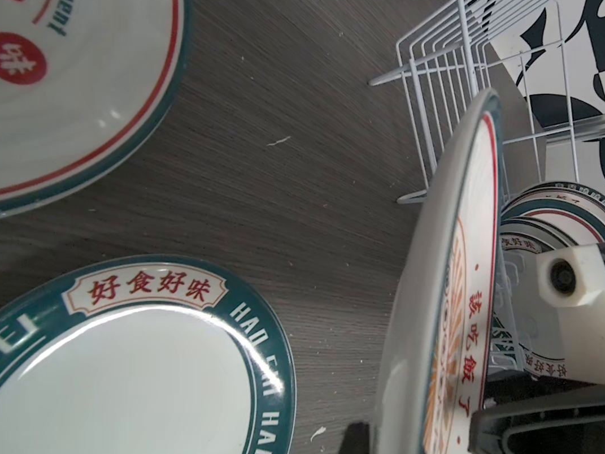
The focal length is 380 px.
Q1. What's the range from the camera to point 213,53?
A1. 10.3in

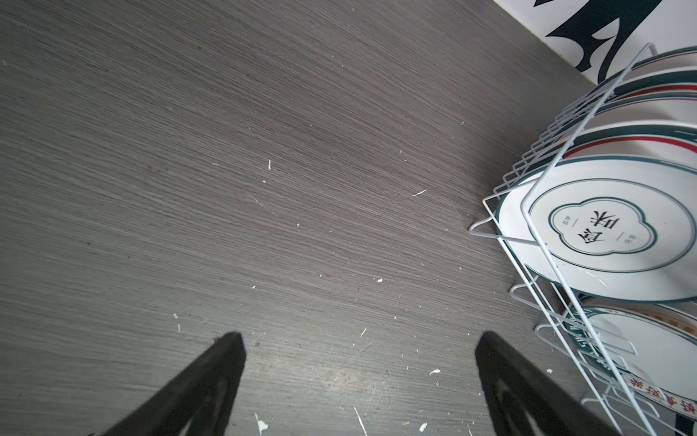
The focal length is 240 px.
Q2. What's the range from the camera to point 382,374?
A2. 11.1in

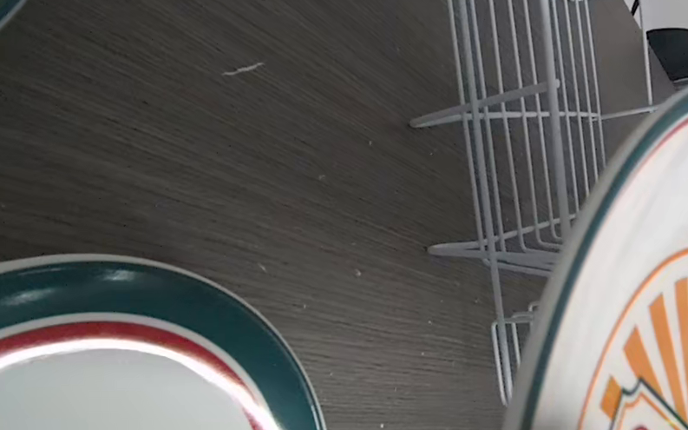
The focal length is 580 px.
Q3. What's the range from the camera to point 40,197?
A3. 9.0in

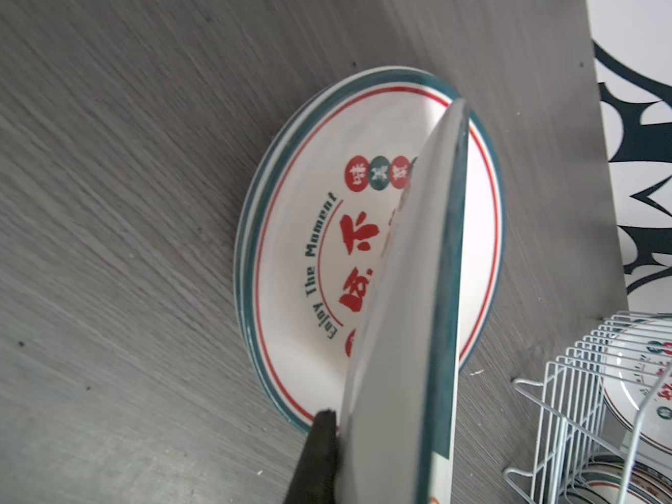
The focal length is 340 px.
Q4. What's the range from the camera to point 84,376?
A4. 5.8in

